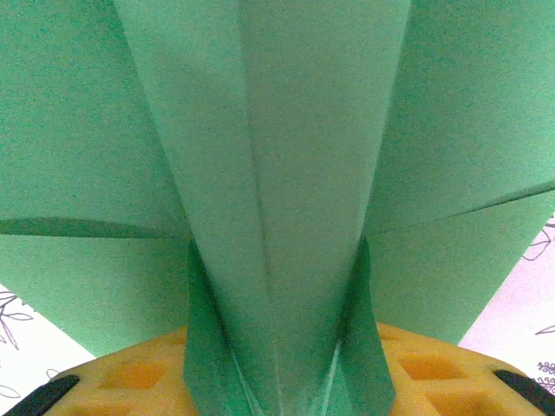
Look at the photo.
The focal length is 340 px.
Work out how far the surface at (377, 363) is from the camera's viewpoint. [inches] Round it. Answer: 3 in
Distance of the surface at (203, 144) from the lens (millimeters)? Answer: 61 mm
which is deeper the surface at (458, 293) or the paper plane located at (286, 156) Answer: the surface at (458, 293)
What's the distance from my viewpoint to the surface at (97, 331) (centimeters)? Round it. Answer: 9 cm
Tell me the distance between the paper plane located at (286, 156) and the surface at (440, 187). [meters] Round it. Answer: 0.04 m
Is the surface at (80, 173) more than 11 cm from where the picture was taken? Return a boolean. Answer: false
